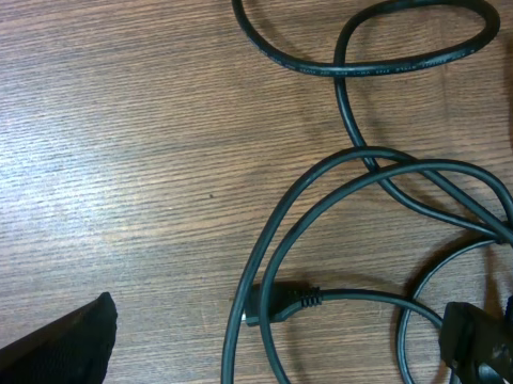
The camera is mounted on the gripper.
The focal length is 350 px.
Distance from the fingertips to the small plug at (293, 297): 11 cm.
